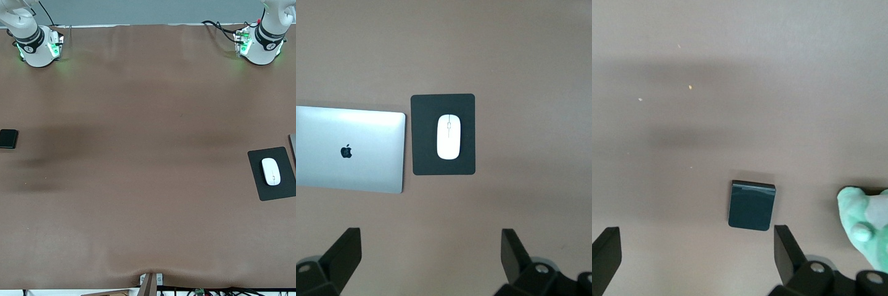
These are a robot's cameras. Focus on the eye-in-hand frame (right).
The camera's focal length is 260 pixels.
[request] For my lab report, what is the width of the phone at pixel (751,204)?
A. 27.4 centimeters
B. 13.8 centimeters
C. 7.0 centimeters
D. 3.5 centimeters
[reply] C
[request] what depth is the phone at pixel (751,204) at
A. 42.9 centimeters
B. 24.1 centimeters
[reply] A
